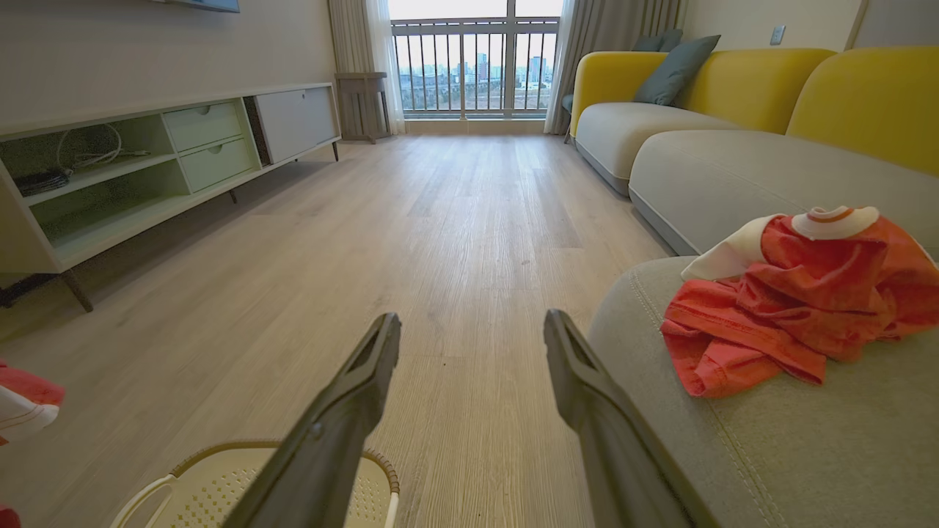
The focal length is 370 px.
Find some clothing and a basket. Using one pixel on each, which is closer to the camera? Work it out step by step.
Clothing: at (826, 287), depth ≈ 26.7 cm
Basket: at (207, 482), depth ≈ 46.8 cm
Comparison: 26.7 < 46.8
Closer: clothing
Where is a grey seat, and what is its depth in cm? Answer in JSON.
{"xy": [800, 455], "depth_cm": 23.5}
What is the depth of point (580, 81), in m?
2.807
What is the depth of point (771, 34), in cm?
204.0
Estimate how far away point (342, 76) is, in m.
3.325
